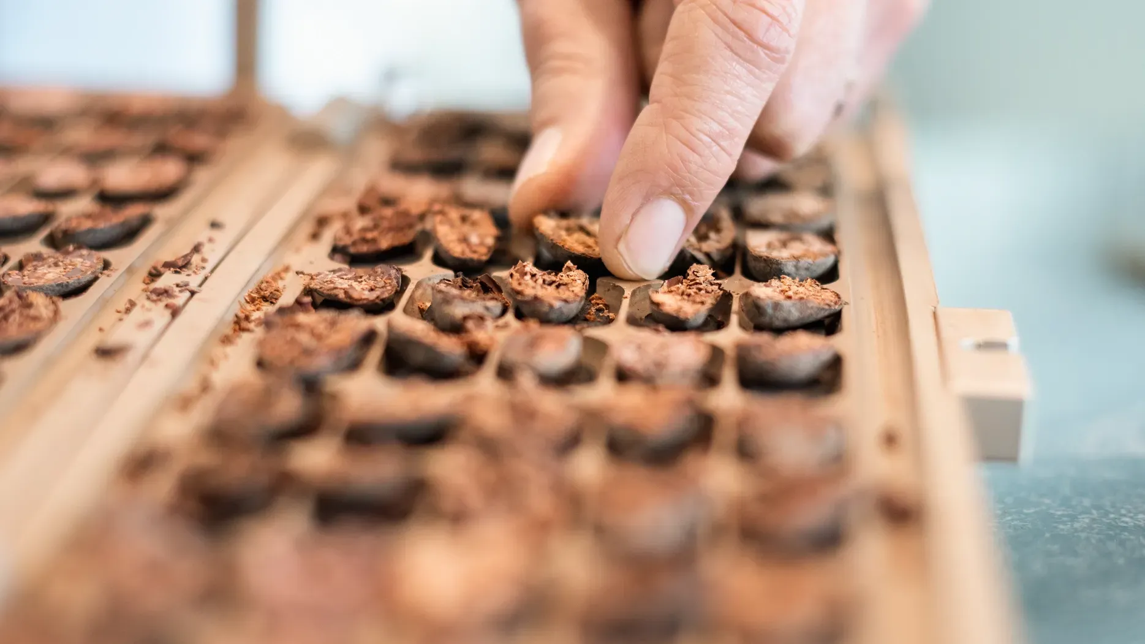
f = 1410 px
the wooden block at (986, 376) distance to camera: 25.1 centimetres
